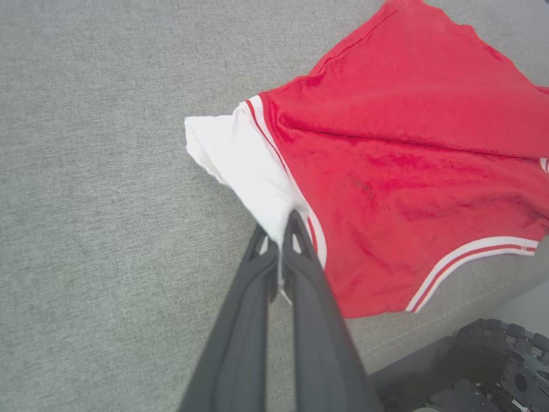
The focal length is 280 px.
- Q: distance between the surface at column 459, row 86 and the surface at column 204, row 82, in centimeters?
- Just about 24.1 cm.
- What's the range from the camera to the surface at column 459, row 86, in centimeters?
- 25.7 cm from the camera.
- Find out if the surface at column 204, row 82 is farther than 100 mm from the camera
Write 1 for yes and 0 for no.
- 1
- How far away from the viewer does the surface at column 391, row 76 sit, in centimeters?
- I'd say 25.9 cm.
